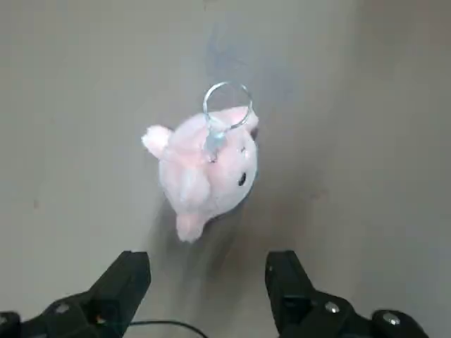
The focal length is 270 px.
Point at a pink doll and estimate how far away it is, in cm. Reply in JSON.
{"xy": [202, 188], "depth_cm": 17.1}
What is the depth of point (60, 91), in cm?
24.9
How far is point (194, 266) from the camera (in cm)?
25.3
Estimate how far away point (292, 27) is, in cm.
25.2
